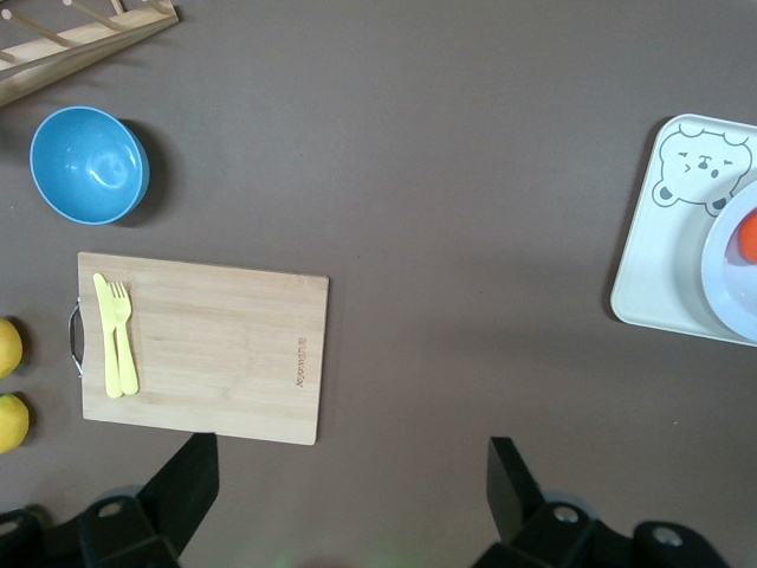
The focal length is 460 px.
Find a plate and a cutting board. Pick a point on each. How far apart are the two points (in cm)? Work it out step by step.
Plate: at (729, 275), depth ≈ 59.1 cm
Cutting board: at (227, 340), depth ≈ 61.1 cm
Difference in the image plane ≈ 66.3 cm
Depth difference = 61.1 − 59.1 = 2.0 cm
Distance = √(difference in the image plane² + depth difference²) = √(66.3² + 2.0²) = 66.3 cm
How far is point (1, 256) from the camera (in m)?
0.61
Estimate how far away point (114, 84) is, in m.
0.57
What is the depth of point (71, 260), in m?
0.61
